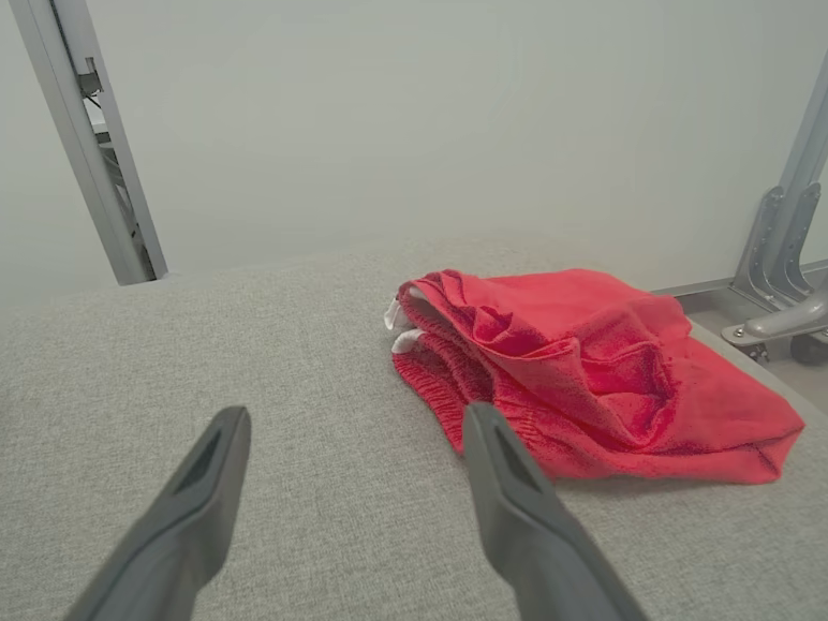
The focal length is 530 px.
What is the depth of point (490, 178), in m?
0.73
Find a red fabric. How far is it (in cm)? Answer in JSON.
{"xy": [561, 345], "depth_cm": 19.5}
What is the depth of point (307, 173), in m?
0.68
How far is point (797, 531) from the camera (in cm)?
19.3
